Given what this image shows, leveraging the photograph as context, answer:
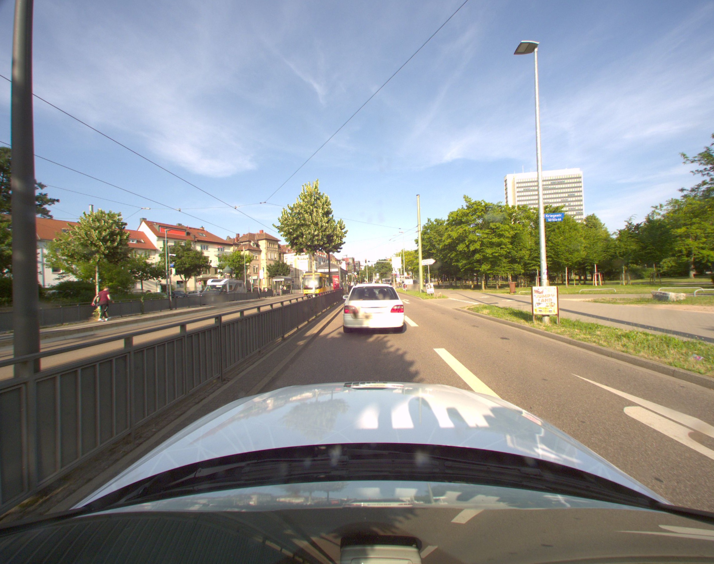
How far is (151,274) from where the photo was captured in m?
32.7

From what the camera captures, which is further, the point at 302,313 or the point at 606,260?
the point at 606,260

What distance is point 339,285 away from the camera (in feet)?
70.3

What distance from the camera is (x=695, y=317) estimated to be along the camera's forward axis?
25.2ft

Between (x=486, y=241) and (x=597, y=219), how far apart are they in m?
44.0

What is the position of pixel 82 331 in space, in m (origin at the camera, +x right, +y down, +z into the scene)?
(-10.88, 1.98, 10.41)

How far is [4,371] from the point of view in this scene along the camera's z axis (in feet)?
19.4

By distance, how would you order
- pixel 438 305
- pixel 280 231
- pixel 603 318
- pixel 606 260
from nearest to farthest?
pixel 603 318 < pixel 280 231 < pixel 438 305 < pixel 606 260

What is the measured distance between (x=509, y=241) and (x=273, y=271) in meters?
61.0

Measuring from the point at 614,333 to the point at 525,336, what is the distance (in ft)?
6.27

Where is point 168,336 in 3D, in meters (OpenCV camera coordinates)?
(-2.09, 0.59, 2.88)

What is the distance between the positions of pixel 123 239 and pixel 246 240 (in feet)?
222

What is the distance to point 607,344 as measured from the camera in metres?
5.53

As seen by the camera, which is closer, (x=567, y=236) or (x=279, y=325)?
(x=279, y=325)

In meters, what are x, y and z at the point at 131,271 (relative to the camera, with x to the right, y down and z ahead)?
(-27.94, -1.11, 32.40)

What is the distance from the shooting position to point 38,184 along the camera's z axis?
184 cm

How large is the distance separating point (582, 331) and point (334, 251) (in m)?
10.2

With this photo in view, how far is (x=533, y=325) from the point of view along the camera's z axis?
25.8ft

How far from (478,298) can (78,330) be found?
21057 millimetres

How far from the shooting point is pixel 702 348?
4.89 metres

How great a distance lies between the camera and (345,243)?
1383 cm

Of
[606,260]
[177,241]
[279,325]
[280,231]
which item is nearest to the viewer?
[279,325]

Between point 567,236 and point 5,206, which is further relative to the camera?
point 567,236
